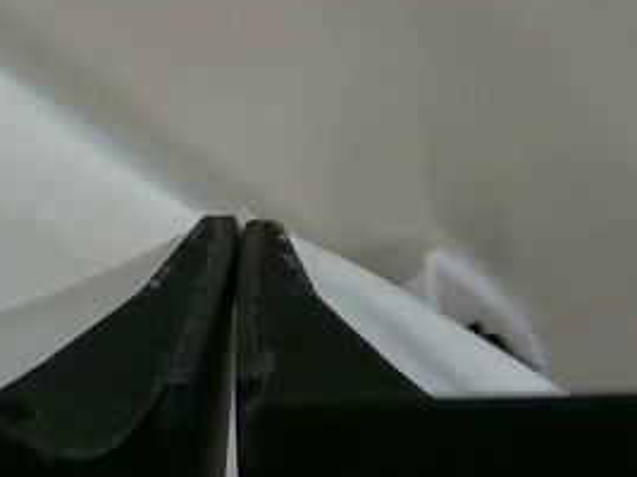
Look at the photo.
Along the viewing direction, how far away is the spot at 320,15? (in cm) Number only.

59.1

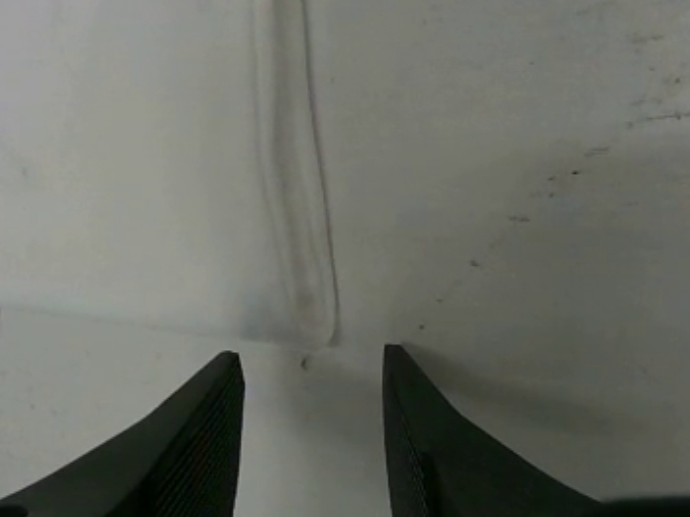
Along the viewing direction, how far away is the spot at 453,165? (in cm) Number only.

13.7

